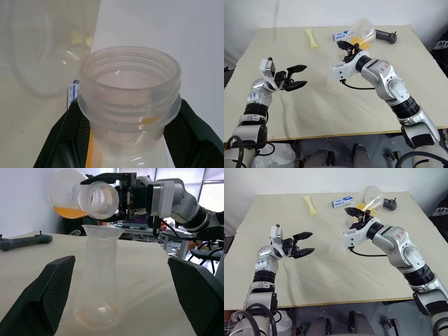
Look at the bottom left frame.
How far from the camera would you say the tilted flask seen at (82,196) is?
7.7 in
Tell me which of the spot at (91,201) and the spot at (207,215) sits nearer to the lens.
the spot at (91,201)
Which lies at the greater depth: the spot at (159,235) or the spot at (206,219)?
the spot at (206,219)
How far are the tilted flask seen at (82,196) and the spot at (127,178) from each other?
3.1 in
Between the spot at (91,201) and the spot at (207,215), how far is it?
10.7 in
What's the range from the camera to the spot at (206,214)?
12.2 in
